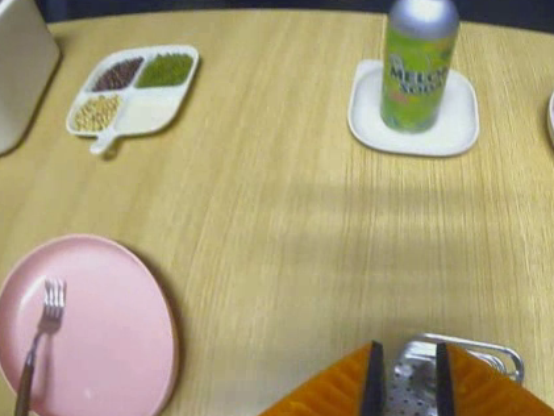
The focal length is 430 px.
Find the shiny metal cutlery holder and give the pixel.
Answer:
[415, 411]

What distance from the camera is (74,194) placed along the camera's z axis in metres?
0.436

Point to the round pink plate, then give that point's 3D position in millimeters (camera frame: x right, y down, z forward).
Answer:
[115,344], at (-146, 130, 334)

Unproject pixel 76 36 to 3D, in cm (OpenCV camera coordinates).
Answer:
(-37.5, -31.5, 63.9)

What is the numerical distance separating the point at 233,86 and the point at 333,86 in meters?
0.120

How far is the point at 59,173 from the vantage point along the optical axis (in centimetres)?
45.8

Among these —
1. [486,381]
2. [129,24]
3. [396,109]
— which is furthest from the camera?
[129,24]

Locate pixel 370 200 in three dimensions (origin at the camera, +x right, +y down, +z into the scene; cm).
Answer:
(8.2, -0.7, 37.7)

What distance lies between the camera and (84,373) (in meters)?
0.325

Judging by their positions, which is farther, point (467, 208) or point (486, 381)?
point (467, 208)

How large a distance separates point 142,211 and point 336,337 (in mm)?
225

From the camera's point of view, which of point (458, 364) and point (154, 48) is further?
point (154, 48)

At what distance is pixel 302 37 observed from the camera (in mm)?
537

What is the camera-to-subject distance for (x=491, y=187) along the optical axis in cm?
36.0

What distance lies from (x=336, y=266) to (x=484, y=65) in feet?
1.117

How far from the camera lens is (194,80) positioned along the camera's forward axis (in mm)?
512

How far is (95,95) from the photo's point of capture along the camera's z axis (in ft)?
1.630

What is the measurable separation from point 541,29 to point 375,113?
392 millimetres

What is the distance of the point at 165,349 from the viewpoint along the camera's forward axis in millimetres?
320

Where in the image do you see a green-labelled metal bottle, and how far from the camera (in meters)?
[421,48], 0.301 meters

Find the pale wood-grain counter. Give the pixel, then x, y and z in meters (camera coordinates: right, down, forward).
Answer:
[299, 240], at (0.018, 0.031, 0.368)
